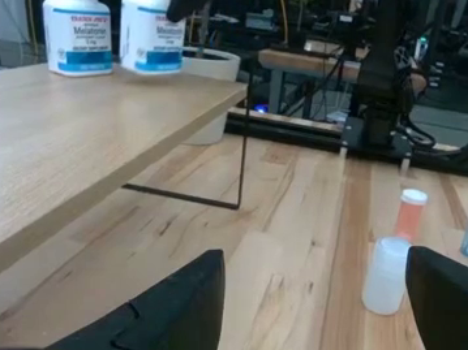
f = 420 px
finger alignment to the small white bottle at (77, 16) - 18.2 cm to the left; 7.8 cm up
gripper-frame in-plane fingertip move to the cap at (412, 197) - 13.3 cm to the right; 9.9 cm down
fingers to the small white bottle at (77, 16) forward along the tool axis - 29.3 cm
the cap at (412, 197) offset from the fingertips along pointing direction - 32.6 cm
